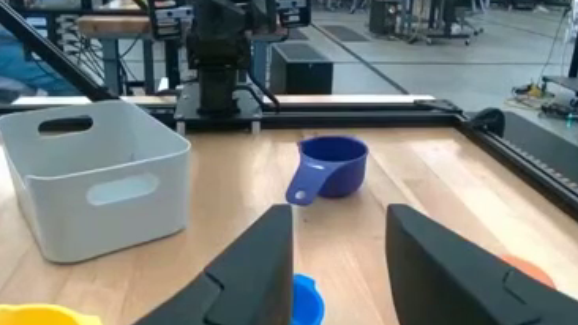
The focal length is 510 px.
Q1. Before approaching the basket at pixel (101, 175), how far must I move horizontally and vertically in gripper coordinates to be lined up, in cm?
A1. 16.6 cm to the left and 10.7 cm down.

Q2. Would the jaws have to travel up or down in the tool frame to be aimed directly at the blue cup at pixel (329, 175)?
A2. Down.

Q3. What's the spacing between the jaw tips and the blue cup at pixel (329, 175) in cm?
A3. 39.9 cm.

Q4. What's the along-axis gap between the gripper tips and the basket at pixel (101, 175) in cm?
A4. 27.7 cm.

